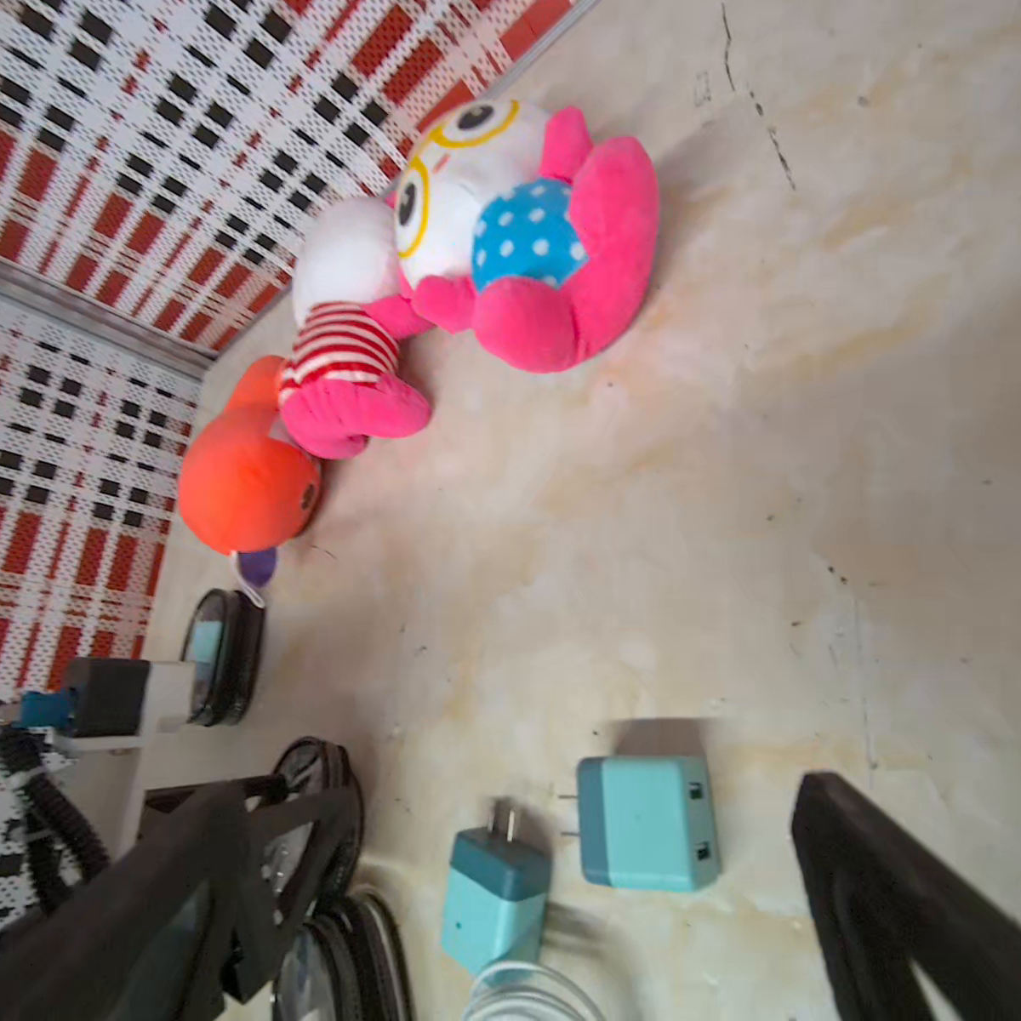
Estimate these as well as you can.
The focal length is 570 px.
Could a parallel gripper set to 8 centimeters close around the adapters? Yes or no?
yes
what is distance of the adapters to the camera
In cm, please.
about 24.0 centimeters
